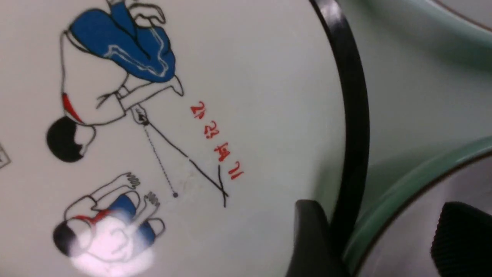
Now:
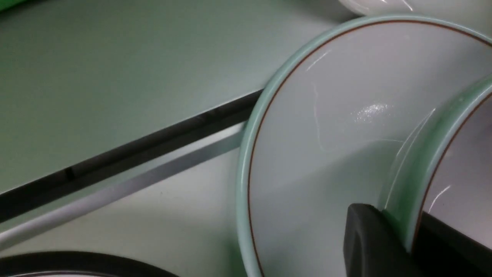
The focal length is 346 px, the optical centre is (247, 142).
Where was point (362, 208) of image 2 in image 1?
on the gripper
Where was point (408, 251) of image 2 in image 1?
on the gripper
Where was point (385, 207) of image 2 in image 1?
on the gripper
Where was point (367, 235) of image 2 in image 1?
on the gripper
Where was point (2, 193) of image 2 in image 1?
out of view
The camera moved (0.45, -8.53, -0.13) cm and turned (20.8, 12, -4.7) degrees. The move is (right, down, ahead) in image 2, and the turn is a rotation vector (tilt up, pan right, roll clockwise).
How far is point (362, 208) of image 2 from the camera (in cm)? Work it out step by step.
In image 1: it moves with the camera, so can't triangulate
Estimated depth ≈ 11.0 cm
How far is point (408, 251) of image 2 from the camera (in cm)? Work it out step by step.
In image 1: it moves with the camera, so can't triangulate
Estimated depth ≈ 9.6 cm
